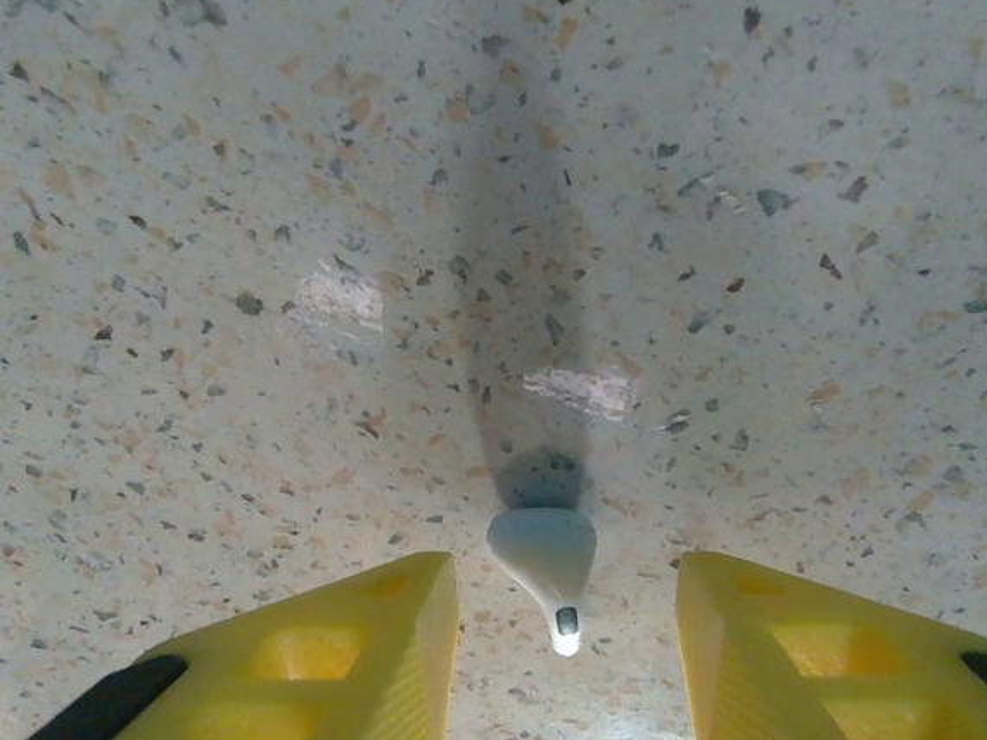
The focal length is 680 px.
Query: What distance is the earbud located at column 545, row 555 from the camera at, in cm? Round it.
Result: It's about 10 cm away.
